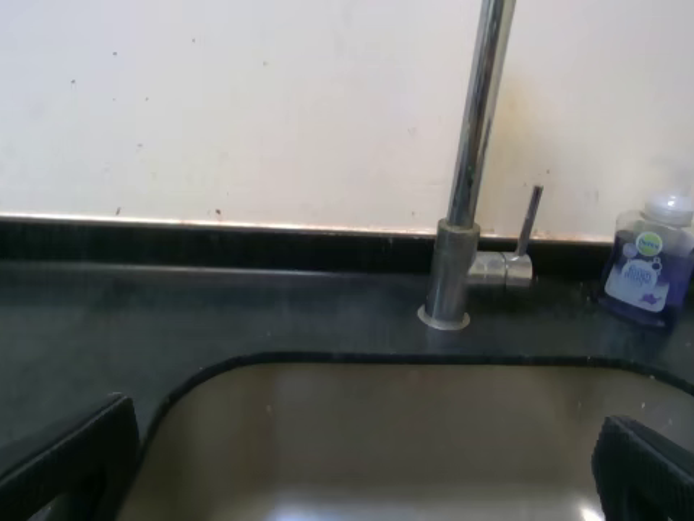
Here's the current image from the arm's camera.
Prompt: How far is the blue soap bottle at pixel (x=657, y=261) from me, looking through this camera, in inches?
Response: About 15.1 in.

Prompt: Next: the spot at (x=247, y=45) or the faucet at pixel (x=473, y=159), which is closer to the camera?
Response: The faucet at pixel (x=473, y=159) is in front.

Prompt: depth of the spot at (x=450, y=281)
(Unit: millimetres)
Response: It's about 373 mm away.

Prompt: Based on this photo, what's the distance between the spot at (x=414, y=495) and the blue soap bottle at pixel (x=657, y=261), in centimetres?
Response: That's roughly 27.7 cm.

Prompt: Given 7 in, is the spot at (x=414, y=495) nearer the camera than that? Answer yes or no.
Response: no

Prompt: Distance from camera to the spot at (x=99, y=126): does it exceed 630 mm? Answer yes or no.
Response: no

